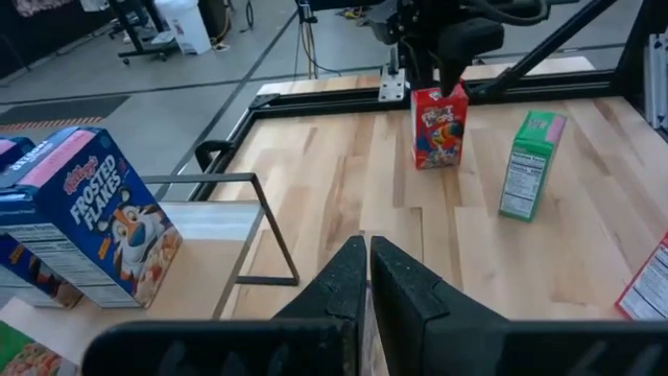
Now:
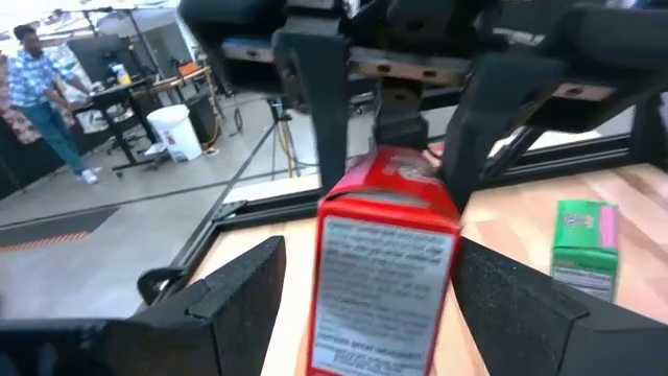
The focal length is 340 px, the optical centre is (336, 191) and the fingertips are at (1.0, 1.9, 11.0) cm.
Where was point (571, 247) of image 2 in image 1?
[524, 138]
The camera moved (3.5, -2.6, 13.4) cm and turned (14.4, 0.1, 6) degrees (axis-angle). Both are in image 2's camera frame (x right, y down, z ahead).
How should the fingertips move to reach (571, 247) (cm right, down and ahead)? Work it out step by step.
In image 1: (524, 138)
Lens distortion: small
With the camera's turn undone = (524, 138) rotated by (-14.4, -0.1, -6) degrees = (519, 205)
Disparity in x = 519 - 571 = -52 px
Pixels from centre = 519 - 336 = 183 px
Depth = (focal length * move right - pixels from centre * move ahead) / disparity = (340 * 3.5 - 183 * 13.4) / (-52) = (1190 - 2452.2) / (-52) = -1262.2 / (-52) = 24.3 cm
Right of the camera ≈ 17.0 cm
Down from the camera ≈ 4.0 cm
Offset = (right, down, depth) - fingertips = (17.0, 4.0, 24.3) - (1.0, 1.9, 11.0) = (16.0, 2.1, 13.3) cm
If I closed now, would that point be between the fingertips? no
